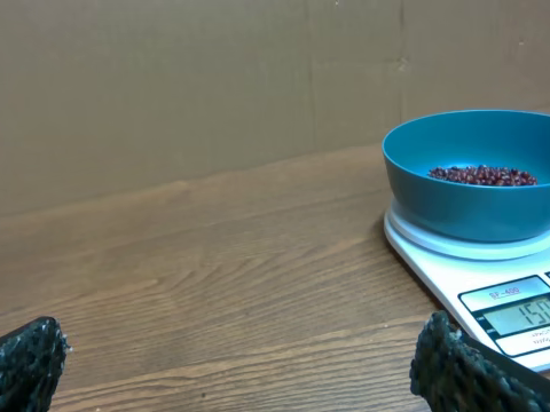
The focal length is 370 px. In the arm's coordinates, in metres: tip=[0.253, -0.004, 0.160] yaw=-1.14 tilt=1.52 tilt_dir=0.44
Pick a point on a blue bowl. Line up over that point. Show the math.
Blue bowl: pixel (540, 143)
Spot straight below the gripper: below the image
Gap right in the image: about 0.268 m
Gap up in the image: about 0.267 m
Image right, in the arm's axes = (cos(yaw), sin(yaw)) = (cos(-1.14), sin(-1.14)) = (0.418, -0.909)
Image up, in the arm's axes = (-sin(yaw), cos(yaw)) = (0.909, 0.418)
Move = gap right * image right + gap up * image up = 0.268 * (0.418, -0.909) + 0.267 * (0.909, 0.418) = (0.355, -0.132) m
Goal = tip + move = (0.253, -0.004) + (0.355, -0.132) = (0.608, -0.136) m
Distance to move = sqrt(0.355^2 + (-0.132)^2) = 0.379 m
Lined up before moving (within 0.02 m)? 0.379 >= 0.02, so no
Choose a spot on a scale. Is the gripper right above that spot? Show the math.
Scale: pixel (523, 291)
Spot straight below the gripper: below the image
Gap right in the image: about 0.189 m
Gap up in the image: about 0.146 m
Image right, in the arm's axes = (cos(yaw), sin(yaw)) = (cos(-1.14), sin(-1.14)) = (0.418, -0.909)
Image up, in the arm's axes = (-sin(yaw), cos(yaw)) = (0.909, 0.418)
Move = gap right * image right + gap up * image up = 0.189 * (0.418, -0.909) + 0.146 * (0.909, 0.418) = (0.212, -0.111) m
Goal = tip + move = (0.253, -0.004) + (0.212, -0.111) = (0.465, -0.115) m
Distance to move = sqrt(0.212^2 + (-0.111)^2) = 0.239 m
Lined up (within 0.02 m)? 0.239 >= 0.02, so no
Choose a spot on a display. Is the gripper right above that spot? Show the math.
Display: pixel (533, 314)
Spot straight below the gripper: below the image
Gap right in the image: about 0.185 m
Gap up in the image: about 0.127 m
Image right, in the arm's axes = (cos(yaw), sin(yaw)) = (cos(-1.14), sin(-1.14)) = (0.418, -0.909)
Image up, in the arm's axes = (-sin(yaw), cos(yaw)) = (0.909, 0.418)
Move = gap right * image right + gap up * image up = 0.185 * (0.418, -0.909) + 0.127 * (0.909, 0.418) = (0.193, -0.115) m
Goal = tip + move = (0.253, -0.004) + (0.193, -0.115) = (0.446, -0.119) m
Distance to move = sqrt(0.193^2 + (-0.115)^2) = 0.225 m
Lined up (within 0.02 m)? 0.225 >= 0.02, so no
